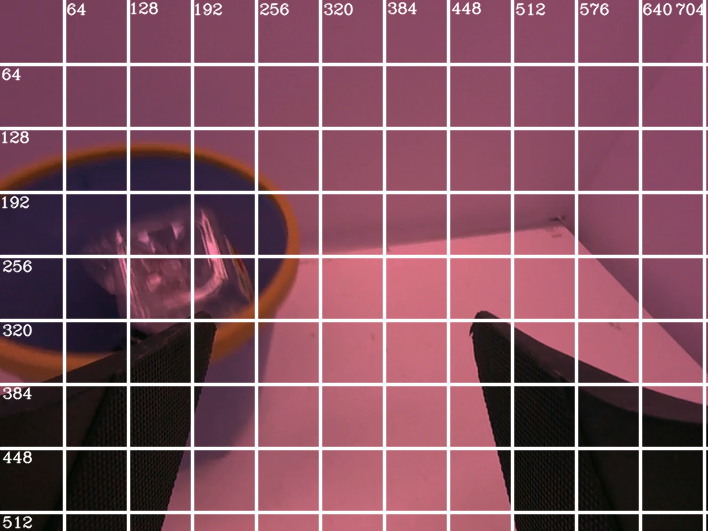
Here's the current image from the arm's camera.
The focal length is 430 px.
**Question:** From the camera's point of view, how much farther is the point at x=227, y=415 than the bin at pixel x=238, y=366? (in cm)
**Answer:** 5.5 cm, approximately.

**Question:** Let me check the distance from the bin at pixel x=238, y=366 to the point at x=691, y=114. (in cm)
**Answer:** Roughly 85.9 cm.

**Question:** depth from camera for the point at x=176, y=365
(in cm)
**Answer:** Looks like 11.7 cm.

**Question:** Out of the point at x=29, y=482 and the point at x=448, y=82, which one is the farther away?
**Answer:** That would be the point at x=448, y=82.

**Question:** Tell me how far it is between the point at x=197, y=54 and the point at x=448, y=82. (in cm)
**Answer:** Estimated: 34.9 cm.

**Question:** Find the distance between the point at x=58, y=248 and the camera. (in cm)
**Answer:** It's 39.0 cm away.

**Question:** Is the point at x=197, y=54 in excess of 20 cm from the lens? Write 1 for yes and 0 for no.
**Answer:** 1

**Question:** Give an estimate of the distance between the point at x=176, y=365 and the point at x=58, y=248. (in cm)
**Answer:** Estimated: 35.8 cm.

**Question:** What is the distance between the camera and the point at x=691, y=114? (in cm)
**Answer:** It's about 74.4 cm away.

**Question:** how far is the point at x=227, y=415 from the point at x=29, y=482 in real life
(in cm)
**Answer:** Around 35.1 cm.

